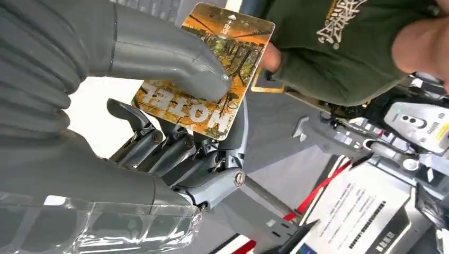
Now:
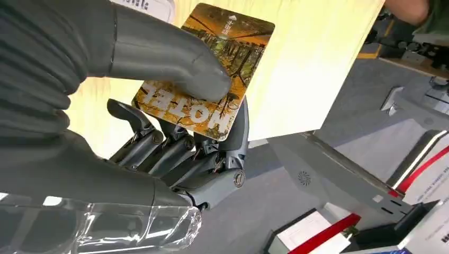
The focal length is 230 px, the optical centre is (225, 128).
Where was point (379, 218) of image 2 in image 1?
[269, 242]
